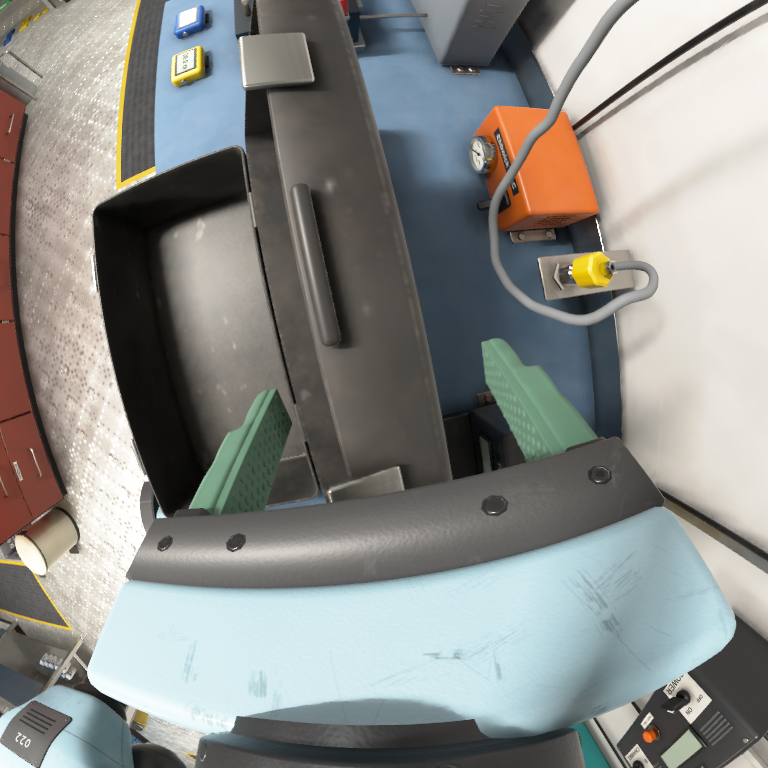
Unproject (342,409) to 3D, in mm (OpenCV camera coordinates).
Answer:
(-17, 11, 146)

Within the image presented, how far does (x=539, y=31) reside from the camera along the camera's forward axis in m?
0.307

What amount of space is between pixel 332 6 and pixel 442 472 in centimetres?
27.7

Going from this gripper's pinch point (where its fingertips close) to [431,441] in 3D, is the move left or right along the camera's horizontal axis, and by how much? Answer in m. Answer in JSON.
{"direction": "right", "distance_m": 0.024}

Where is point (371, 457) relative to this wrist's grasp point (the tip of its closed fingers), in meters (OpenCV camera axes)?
(-0.004, 0.032, 0.000)

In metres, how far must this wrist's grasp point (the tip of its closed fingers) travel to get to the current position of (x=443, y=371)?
0.342

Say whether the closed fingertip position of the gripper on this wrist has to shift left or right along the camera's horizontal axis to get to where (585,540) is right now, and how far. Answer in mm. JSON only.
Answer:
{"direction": "right", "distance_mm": 32}

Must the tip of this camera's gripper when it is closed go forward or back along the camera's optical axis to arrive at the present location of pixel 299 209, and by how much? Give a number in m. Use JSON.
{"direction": "back", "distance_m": 0.027}

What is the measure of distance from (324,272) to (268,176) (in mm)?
258

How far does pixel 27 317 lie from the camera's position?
1.149 meters

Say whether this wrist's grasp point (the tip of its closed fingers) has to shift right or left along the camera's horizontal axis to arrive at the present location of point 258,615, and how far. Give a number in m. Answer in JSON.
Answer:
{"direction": "left", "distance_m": 0.019}

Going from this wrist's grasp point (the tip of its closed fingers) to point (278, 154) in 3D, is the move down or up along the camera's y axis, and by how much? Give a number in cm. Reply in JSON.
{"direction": "up", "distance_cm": 9.9}

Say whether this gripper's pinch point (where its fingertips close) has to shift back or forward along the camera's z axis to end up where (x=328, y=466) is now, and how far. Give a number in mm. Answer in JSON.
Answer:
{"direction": "forward", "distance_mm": 205}

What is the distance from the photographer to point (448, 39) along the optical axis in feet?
1.092

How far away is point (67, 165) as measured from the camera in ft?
3.417

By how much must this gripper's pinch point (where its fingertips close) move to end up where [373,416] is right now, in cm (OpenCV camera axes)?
(-0.3, 1.4, -0.1)

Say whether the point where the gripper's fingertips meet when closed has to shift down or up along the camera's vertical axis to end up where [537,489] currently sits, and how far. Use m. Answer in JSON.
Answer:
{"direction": "down", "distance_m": 0.018}

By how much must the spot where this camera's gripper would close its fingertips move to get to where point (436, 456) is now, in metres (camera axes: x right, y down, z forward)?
(0.027, 0.035, 0.014)

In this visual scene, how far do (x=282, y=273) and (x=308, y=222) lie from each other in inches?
8.32

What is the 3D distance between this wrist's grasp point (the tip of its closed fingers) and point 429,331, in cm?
33.4
